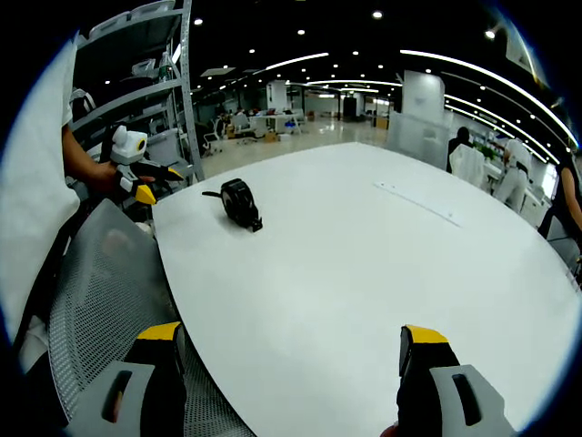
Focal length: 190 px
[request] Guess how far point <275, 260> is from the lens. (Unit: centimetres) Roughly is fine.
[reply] 29 cm
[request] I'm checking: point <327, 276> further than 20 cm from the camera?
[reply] Yes
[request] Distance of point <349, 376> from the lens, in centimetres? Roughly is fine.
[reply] 15 cm
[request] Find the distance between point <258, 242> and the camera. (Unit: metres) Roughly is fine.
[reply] 0.32 m
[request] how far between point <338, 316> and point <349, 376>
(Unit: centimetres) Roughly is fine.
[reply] 8 cm
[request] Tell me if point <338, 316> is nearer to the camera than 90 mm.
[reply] No
